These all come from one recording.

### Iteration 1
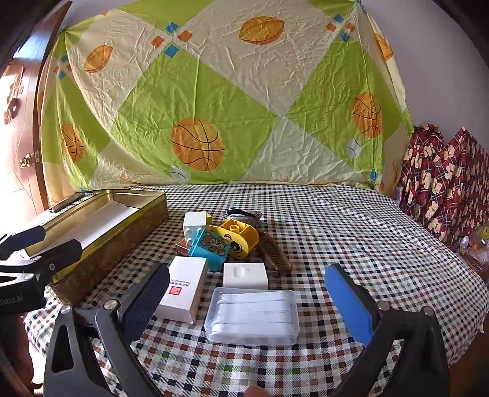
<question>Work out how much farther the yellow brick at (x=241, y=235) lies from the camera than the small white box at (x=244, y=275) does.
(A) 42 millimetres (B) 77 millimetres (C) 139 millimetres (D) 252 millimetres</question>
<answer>A</answer>
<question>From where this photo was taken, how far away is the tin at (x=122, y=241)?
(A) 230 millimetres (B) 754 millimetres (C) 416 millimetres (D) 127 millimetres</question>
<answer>A</answer>
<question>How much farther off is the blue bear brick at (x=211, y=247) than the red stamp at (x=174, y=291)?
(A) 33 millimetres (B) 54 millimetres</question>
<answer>B</answer>

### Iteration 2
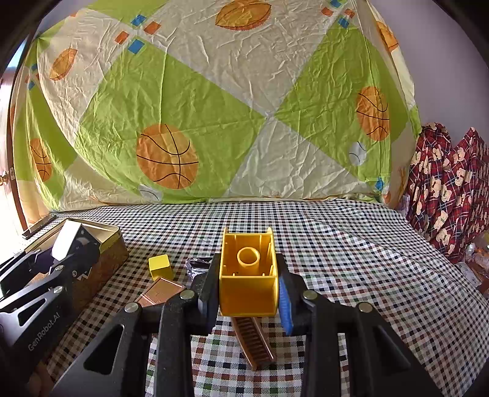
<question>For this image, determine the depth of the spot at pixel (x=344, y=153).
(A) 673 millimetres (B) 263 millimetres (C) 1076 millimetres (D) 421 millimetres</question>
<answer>D</answer>
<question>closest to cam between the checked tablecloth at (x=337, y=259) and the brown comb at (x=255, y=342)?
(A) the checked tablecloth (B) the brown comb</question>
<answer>B</answer>
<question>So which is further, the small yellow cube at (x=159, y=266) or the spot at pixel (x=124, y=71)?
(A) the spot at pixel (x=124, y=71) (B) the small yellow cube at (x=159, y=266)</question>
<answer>A</answer>

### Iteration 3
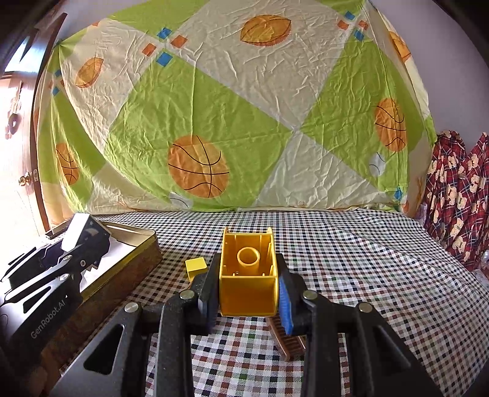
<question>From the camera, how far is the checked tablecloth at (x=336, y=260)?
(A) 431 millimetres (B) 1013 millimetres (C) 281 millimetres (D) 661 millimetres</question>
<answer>C</answer>
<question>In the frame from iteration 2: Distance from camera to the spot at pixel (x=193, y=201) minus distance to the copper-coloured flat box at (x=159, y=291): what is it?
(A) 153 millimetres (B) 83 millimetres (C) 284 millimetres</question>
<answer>C</answer>
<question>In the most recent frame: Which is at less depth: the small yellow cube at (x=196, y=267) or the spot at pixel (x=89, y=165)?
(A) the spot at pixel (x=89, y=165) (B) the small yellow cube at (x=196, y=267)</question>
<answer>B</answer>
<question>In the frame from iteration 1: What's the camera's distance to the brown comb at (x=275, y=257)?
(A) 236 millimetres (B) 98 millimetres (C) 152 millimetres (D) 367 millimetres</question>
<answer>A</answer>
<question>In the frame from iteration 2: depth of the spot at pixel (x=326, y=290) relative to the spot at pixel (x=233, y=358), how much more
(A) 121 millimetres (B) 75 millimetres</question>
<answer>B</answer>
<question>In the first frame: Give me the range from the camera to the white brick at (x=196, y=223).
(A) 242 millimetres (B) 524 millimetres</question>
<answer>A</answer>
